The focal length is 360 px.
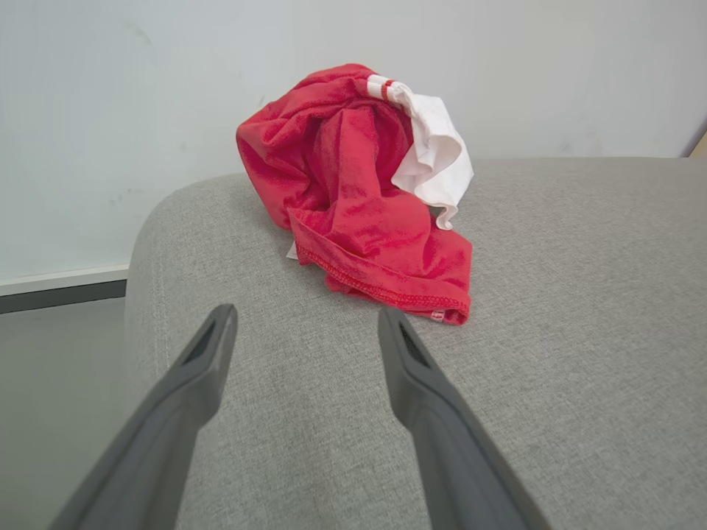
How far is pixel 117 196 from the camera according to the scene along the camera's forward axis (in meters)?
0.53

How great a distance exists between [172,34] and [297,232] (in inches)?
16.55

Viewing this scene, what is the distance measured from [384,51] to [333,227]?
504 mm

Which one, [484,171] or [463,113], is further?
[463,113]

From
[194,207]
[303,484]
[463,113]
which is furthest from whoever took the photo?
[463,113]

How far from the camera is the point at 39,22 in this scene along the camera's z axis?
38.3 cm

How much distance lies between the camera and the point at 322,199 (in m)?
0.26

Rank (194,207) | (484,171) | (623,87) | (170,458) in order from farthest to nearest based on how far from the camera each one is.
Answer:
(623,87)
(484,171)
(194,207)
(170,458)

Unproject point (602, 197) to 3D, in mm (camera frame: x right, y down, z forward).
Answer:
(230, -62, 362)

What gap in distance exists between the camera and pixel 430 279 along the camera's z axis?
216 millimetres

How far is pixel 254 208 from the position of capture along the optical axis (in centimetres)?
29.4

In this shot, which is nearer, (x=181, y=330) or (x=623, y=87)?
(x=181, y=330)

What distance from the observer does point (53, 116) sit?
0.44m

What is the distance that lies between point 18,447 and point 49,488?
80mm

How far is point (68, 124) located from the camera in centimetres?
45.1

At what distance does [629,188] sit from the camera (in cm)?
38.5

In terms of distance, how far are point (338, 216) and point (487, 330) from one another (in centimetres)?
10.4

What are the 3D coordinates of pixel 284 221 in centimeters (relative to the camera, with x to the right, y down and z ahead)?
(-4.9, -3.0, 24.8)

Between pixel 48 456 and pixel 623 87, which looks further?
pixel 623 87

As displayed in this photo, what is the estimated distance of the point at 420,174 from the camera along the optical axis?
0.24 m

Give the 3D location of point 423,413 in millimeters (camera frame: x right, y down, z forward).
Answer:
(14, 31, 74)

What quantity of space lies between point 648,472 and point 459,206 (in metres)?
0.21

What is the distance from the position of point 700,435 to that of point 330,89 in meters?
0.26
